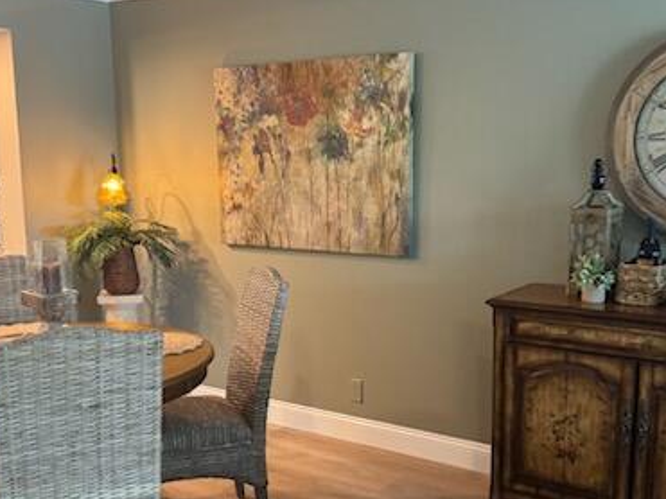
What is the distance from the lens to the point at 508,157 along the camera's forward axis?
11.8 ft

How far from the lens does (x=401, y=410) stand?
406 cm

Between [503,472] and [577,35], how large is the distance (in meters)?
1.83

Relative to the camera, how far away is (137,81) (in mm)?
4858

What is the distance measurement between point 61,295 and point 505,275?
6.28 ft

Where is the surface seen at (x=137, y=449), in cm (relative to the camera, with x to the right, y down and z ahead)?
(-56, 57, 231)

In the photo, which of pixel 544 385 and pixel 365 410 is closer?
pixel 544 385

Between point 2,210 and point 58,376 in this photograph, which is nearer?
point 58,376

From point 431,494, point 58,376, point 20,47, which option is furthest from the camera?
point 20,47

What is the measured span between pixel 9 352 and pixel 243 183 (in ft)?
8.10

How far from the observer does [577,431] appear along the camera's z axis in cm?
305

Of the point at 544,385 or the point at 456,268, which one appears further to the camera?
the point at 456,268

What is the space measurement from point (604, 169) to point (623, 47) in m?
0.49

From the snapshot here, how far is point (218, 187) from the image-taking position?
4.58 meters

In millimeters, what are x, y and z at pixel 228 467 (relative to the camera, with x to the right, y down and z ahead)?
(-398, 835, 3071)

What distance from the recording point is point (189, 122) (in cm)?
466

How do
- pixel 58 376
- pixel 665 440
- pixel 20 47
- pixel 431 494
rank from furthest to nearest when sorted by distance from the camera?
pixel 20 47 > pixel 431 494 > pixel 665 440 > pixel 58 376

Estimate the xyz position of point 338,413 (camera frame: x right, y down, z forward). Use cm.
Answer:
(3, 88, 430)

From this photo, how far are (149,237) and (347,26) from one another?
1582 mm

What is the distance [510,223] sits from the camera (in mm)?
3623

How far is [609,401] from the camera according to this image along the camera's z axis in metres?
2.96

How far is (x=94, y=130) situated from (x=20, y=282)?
1.52 meters

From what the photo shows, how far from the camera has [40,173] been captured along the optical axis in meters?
4.60
